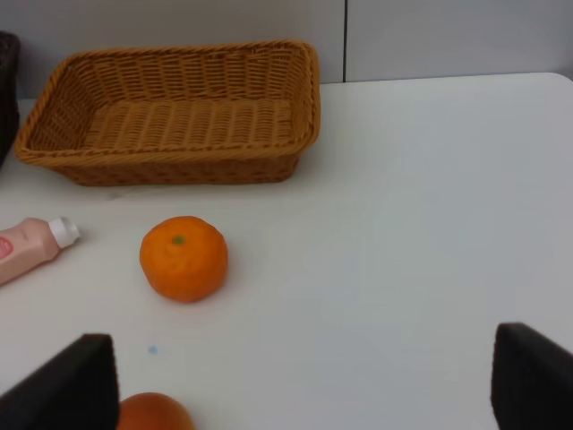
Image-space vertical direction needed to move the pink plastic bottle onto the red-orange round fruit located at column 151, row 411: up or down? Down
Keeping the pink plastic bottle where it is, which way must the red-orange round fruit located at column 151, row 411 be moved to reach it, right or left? Left
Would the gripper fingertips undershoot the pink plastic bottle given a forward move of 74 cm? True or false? False
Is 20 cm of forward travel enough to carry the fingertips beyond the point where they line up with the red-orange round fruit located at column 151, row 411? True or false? True
